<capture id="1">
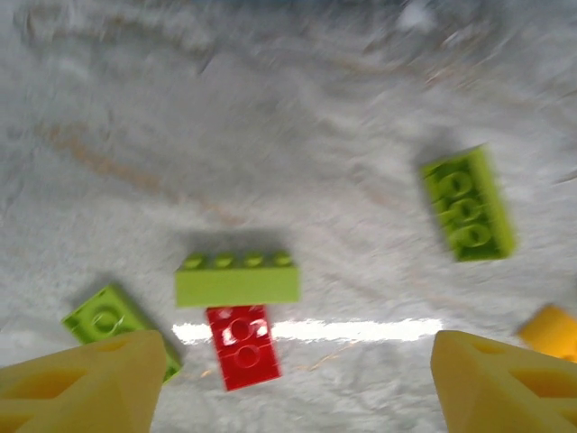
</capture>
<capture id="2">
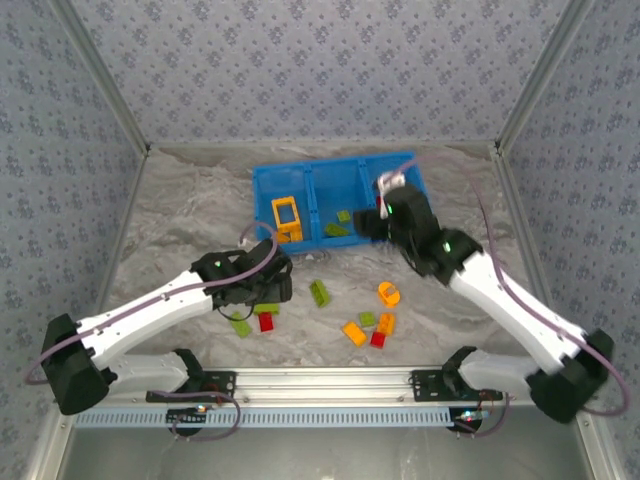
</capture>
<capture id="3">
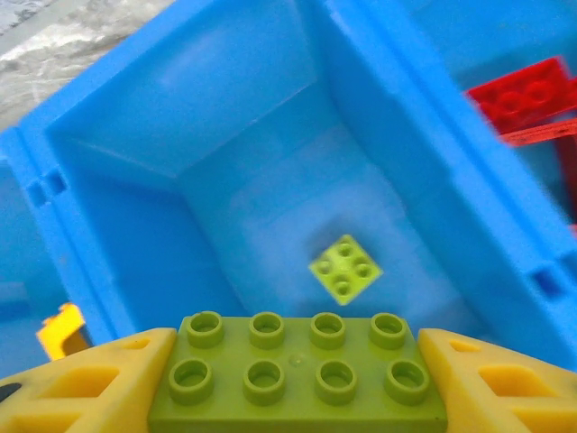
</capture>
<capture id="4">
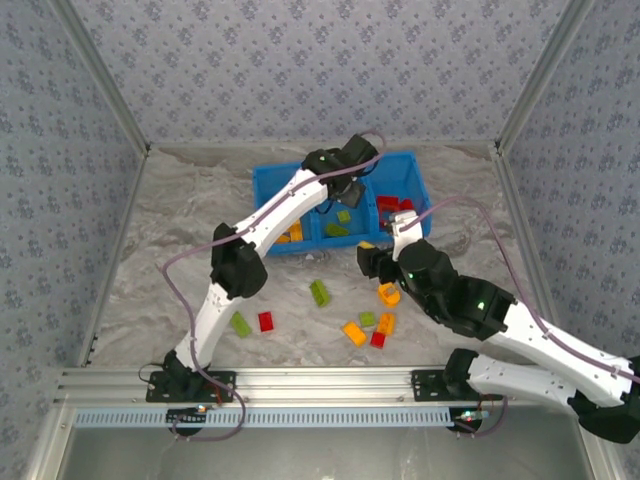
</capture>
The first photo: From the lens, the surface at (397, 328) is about 9.0 inches away.
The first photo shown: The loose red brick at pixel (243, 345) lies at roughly 7.6 inches from the camera.
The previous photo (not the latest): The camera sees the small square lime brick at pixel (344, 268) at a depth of 8.4 inches.
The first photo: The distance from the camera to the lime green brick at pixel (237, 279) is 7.1 inches.
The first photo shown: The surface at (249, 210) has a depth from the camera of 8.3 inches.
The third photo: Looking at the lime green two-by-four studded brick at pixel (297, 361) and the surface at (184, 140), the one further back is the surface at (184, 140).
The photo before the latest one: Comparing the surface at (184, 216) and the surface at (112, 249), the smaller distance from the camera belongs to the surface at (112, 249).
